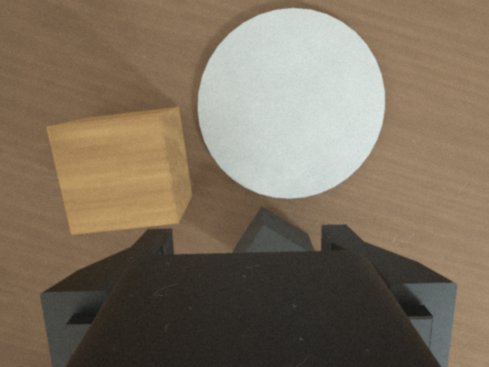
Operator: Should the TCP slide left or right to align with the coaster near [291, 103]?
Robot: right
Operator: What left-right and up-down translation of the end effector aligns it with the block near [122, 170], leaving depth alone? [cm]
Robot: 6 centimeters to the left and 2 centimeters up
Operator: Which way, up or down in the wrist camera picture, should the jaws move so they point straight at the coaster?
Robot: up
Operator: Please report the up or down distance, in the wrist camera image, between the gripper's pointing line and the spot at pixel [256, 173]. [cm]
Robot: 1 centimeter up
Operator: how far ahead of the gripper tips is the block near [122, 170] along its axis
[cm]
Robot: 4 centimeters
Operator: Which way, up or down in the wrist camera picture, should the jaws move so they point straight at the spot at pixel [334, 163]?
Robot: up
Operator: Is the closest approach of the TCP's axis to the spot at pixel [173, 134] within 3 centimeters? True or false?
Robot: false
